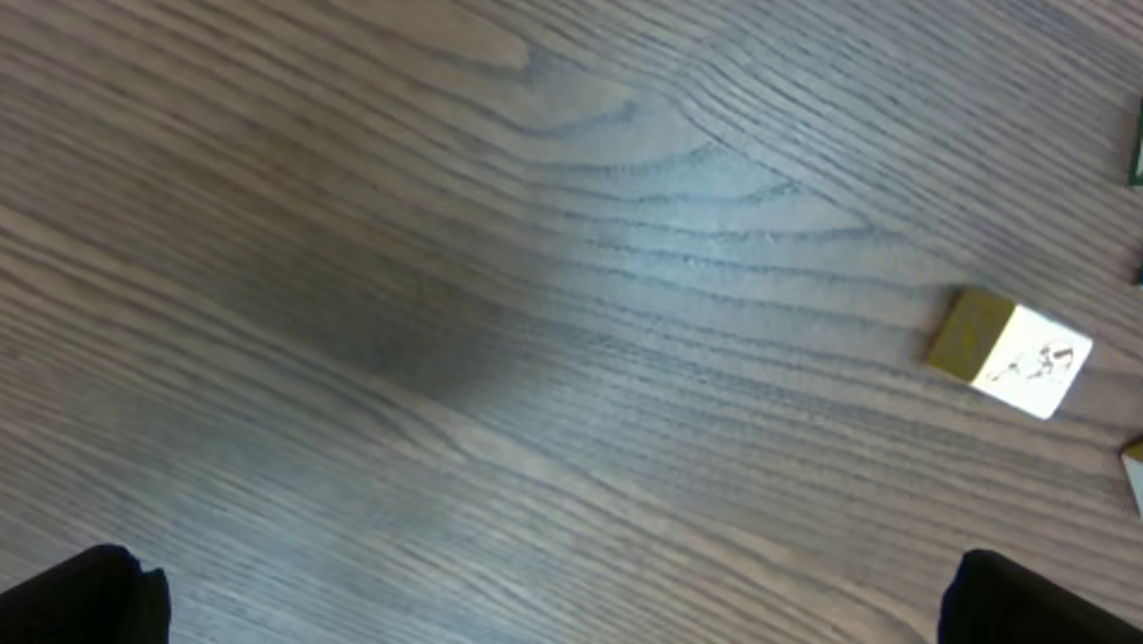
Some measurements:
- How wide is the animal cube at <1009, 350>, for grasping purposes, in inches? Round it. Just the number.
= 1
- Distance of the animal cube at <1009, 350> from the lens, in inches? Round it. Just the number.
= 10
